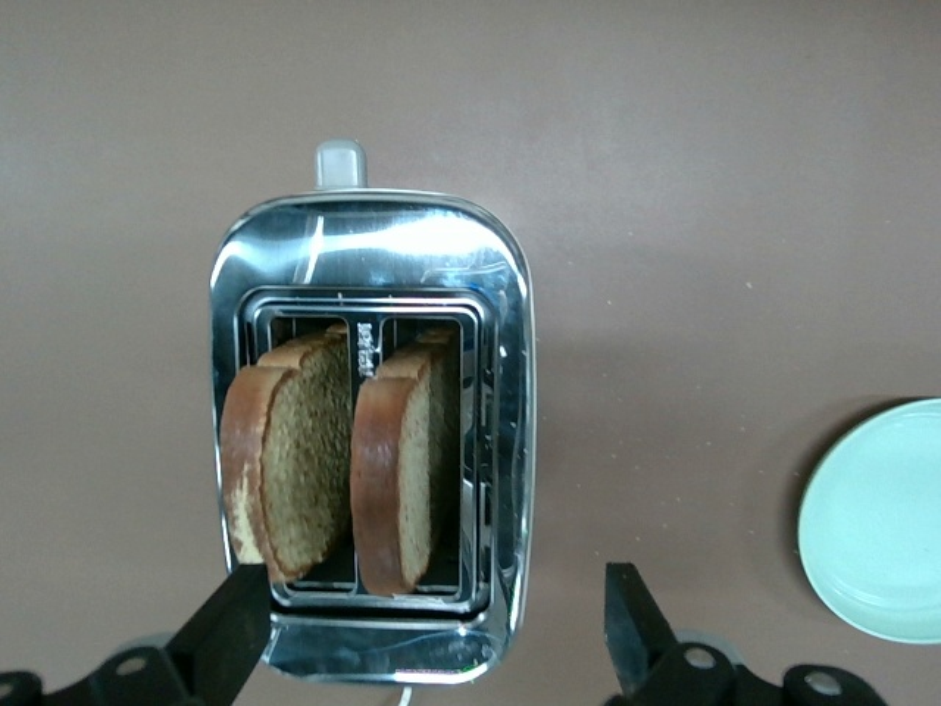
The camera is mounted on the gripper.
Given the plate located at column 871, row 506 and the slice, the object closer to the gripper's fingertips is the slice.
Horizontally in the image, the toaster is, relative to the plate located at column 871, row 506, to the left.
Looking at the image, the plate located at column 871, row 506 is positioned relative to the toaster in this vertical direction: down.
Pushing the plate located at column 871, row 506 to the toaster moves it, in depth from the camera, closer
